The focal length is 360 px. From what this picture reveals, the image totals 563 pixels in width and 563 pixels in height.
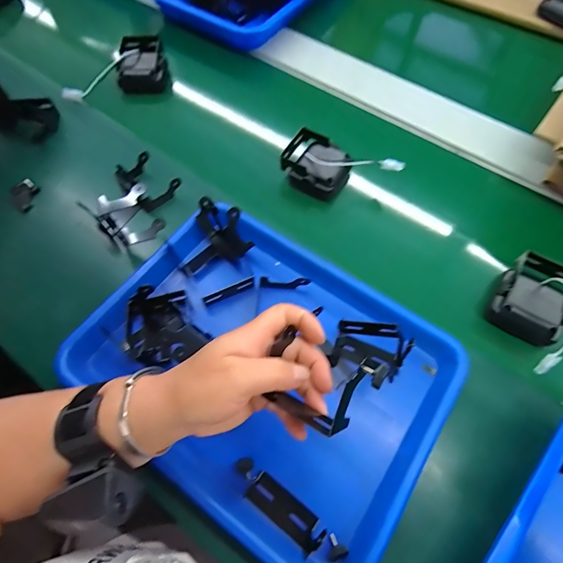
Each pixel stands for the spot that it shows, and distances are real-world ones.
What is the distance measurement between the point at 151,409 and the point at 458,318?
408 millimetres

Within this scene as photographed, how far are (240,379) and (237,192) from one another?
61.6 cm

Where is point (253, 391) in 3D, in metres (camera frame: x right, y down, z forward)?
(-0.018, 0.071, 0.235)

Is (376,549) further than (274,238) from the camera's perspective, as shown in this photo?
No

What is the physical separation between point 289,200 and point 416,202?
61.3cm

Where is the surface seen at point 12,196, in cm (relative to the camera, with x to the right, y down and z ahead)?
(-33.2, -10.5, 44.8)

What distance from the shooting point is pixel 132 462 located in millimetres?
263

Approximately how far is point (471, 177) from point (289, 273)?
0.742 meters

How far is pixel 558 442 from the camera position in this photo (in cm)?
29.9

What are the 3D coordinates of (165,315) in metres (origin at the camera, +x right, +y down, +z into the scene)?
(-0.127, 0.038, 0.398)

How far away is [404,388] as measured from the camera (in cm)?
35.7

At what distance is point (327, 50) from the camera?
0.557 metres

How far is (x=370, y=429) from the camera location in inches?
13.46

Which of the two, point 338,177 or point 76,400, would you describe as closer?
point 76,400

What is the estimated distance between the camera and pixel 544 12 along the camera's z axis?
1.988 feet

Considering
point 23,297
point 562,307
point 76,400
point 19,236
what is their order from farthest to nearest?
point 23,297 > point 19,236 > point 562,307 > point 76,400

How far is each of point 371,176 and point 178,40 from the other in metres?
0.551

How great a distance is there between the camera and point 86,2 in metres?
0.838

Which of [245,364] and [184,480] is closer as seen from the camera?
[245,364]

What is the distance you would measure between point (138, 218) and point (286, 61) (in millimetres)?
357

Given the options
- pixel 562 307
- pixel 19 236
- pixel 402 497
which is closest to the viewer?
pixel 402 497

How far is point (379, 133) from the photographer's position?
0.931 meters

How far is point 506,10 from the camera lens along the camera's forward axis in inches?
25.02
